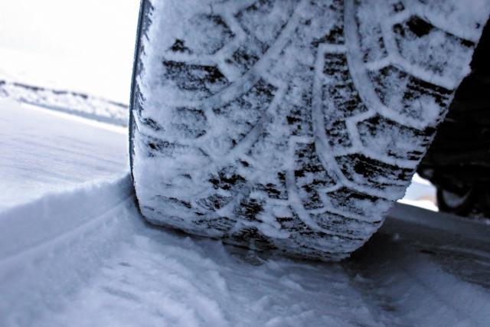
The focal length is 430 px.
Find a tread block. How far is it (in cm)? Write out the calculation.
Location: (410, 95)
Opposite edges: (370, 76), (444, 109)
Size in the image = √((444 − 370)² + (109 − 76)²) = 81 px
Actual size ≈ 5.5 cm
Distance = focal length × actual size ÷ size in the image = 430 × 5.5 ÷ 81 = 29.2 cm
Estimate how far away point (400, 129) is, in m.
0.302
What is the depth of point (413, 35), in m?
0.276
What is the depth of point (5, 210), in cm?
26.2
